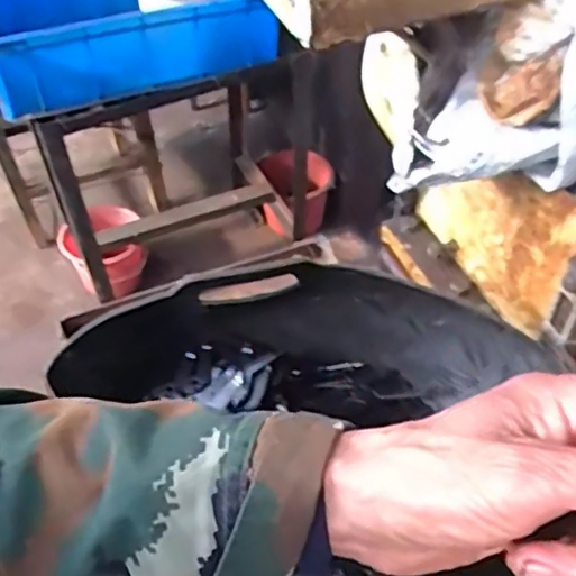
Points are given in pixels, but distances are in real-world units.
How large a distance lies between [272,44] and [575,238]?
3.029ft

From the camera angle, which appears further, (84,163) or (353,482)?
(84,163)

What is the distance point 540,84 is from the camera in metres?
0.517

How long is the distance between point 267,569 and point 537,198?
19.00 inches

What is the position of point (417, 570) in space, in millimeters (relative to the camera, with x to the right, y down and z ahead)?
(50, 111, 262)

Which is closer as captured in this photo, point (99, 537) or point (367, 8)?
point (99, 537)

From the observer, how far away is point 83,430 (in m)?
0.284

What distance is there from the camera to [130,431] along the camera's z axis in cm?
27.9

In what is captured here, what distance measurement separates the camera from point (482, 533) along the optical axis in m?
0.225

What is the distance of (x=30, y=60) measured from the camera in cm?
116.1

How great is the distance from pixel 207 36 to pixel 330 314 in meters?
0.767

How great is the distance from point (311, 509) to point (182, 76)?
1174 millimetres

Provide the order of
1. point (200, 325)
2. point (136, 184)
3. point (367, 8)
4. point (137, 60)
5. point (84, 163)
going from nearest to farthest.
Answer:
point (367, 8) → point (200, 325) → point (137, 60) → point (136, 184) → point (84, 163)

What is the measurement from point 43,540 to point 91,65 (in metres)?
1.082

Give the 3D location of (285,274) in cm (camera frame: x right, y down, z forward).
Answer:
(-0.3, -1.1, 64.4)

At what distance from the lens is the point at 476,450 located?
22.6cm

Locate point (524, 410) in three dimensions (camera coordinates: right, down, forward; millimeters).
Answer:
(82, 43, 236)

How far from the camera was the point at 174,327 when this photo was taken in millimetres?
661

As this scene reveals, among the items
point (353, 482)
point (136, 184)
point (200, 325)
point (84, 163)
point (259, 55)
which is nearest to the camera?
point (353, 482)

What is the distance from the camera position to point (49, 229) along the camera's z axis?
214.8 cm

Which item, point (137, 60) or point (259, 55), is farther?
point (259, 55)

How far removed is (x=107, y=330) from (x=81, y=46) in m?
0.729

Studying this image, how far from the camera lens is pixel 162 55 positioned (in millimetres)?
1237
